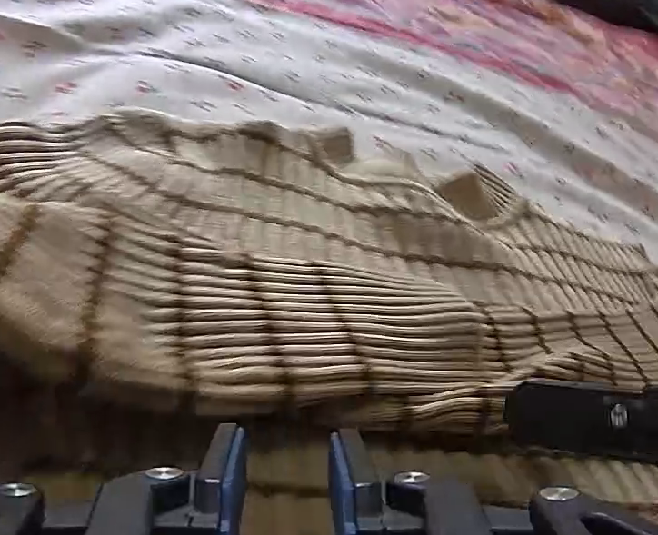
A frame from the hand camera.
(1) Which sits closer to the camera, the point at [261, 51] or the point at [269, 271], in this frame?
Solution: Comparing the point at [261, 51] with the point at [269, 271], the nearer to the camera is the point at [269, 271].
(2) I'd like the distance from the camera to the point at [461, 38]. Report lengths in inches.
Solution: The point at [461, 38] is at a depth of 28.8 inches.
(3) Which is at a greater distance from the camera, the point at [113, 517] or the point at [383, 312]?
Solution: Between the point at [113, 517] and the point at [383, 312], the one lying at greater depth is the point at [383, 312].
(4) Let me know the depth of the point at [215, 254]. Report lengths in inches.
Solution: The distance between the lens and the point at [215, 254] is 9.1 inches.
